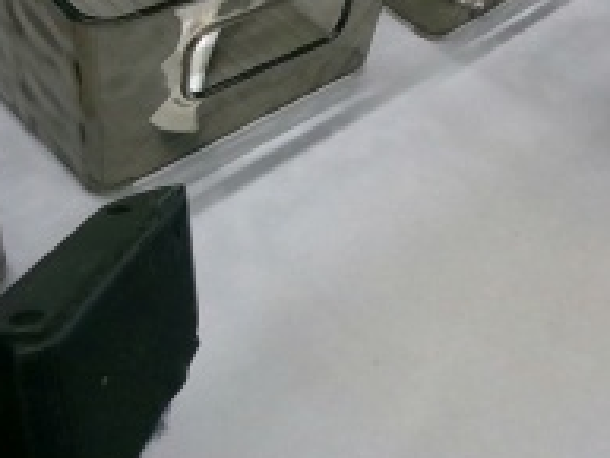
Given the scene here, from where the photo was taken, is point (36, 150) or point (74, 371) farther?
point (36, 150)

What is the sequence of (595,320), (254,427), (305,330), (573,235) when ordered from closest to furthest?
(254,427)
(305,330)
(595,320)
(573,235)

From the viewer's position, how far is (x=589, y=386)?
23.6 cm

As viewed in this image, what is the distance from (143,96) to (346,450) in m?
0.129

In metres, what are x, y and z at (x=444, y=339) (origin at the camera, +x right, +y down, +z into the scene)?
(0.049, 0.039, 0.239)

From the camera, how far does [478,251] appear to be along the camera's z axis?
0.268m

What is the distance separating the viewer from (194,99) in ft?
0.815

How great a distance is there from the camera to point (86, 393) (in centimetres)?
7.3

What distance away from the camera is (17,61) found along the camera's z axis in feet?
0.795

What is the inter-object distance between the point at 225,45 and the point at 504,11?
0.601ft

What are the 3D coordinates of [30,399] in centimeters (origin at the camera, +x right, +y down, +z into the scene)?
(-2.5, 1.5, 6.8)

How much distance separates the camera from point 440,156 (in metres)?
0.299

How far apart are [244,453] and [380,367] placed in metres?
0.051

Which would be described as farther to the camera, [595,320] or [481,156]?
[481,156]

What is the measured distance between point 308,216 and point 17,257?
98 millimetres

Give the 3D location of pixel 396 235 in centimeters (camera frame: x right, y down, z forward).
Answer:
(3.6, 0.2, 26.6)

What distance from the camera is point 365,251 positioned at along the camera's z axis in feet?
0.848

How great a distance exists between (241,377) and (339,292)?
4.7 cm

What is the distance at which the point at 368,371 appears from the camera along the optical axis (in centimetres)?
22.7

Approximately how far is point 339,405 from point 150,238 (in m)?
0.145

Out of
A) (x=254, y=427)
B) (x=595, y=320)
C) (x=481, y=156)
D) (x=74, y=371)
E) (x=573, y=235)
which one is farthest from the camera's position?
(x=481, y=156)

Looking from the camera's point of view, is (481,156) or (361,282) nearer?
(361,282)

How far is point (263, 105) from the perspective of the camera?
28.7 cm
